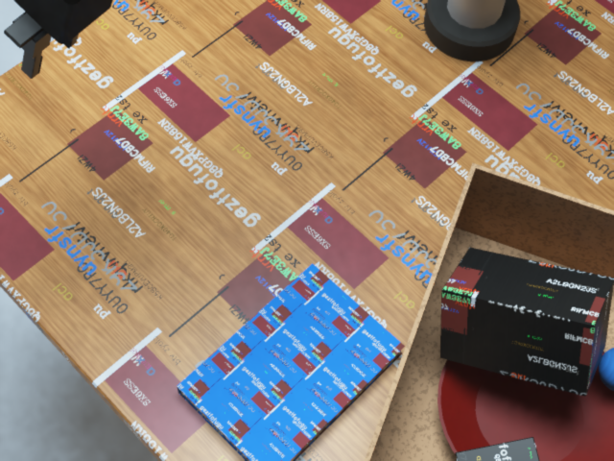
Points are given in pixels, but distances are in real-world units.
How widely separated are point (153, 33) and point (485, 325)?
529 mm

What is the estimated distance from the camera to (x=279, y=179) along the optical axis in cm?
104.6

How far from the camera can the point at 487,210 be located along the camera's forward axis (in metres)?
0.972

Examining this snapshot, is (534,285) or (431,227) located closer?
(534,285)

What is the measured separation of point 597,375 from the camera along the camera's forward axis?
3.063 feet

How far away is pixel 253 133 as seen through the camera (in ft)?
3.517

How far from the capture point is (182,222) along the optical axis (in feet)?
3.337

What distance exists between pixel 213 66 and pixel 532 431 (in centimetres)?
52.6

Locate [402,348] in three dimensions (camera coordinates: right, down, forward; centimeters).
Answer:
(9.1, 11.2, 93.9)

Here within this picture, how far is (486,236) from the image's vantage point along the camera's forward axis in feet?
3.326

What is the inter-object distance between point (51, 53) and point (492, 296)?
58.0 centimetres

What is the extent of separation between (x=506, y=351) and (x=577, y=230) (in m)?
0.156

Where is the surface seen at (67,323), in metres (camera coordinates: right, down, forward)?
(-0.233, 0.090, 0.960)

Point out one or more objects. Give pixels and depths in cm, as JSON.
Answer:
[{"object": "book", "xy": [291, 370], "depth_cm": 92.4}]

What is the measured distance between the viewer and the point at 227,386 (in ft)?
3.001

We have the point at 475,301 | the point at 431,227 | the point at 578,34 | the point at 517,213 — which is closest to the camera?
the point at 475,301

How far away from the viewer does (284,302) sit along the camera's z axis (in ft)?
3.140

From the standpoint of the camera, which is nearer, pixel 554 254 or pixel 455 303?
pixel 455 303
